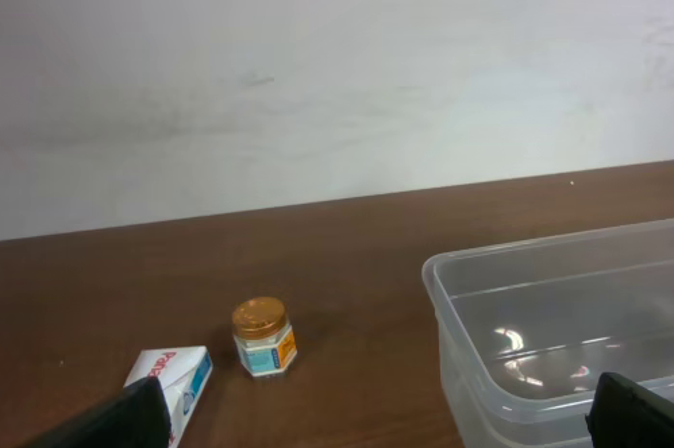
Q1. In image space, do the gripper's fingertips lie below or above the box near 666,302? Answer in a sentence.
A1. In the frame, the gripper's fingertips are below the box near 666,302.

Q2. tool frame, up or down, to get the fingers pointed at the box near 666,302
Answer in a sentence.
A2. For pointing at the box near 666,302, the required vertical shift in the gripper's own frame is down.

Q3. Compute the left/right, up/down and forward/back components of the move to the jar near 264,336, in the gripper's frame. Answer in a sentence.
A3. Go 0.087 m to the left, 0.128 m down and 0.185 m forward.

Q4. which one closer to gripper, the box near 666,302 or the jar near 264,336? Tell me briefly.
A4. closer: the jar

